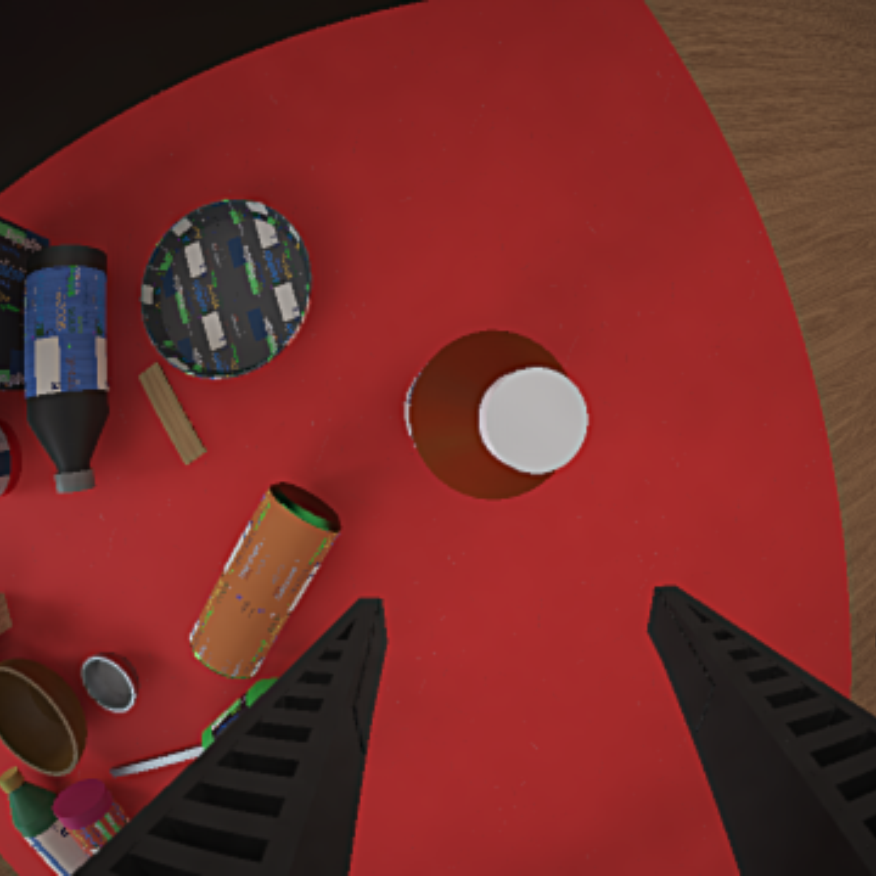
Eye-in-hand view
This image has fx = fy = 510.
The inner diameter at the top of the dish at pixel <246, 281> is 0.120 m.
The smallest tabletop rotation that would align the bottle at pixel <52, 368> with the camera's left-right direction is 86 degrees.
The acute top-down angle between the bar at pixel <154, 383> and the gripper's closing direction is 60 degrees.
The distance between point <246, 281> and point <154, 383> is 0.098 m.
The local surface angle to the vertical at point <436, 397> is 28 degrees.
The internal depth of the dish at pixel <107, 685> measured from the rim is 0.019 m.
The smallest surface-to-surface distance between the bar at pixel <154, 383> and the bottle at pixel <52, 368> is 0.023 m.
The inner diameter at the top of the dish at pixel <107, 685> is 0.047 m.
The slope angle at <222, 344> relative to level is 0 degrees.
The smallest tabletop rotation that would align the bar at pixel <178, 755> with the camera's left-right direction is 25 degrees.
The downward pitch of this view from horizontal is 84 degrees.
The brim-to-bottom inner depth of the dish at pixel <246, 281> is 0.020 m.
